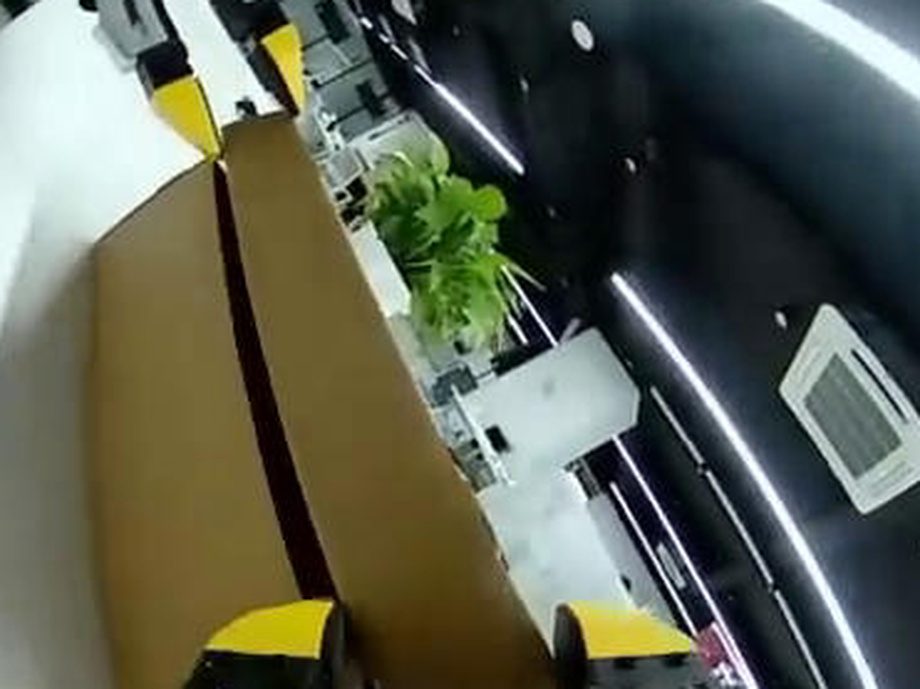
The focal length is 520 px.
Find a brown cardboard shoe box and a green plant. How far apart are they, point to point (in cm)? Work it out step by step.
Brown cardboard shoe box: at (274, 467), depth ≈ 15.2 cm
Green plant: at (432, 219), depth ≈ 77.2 cm
Difference across the image ≈ 27.2 cm
Depth difference = 77.2 − 15.2 = 62.0 cm
Total distance = √(difference across the image² + depth difference²) = √(27.2² + 62.0²) = 67.7 cm
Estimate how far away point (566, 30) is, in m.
2.951
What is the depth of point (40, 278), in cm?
20.0
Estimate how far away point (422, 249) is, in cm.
79.4
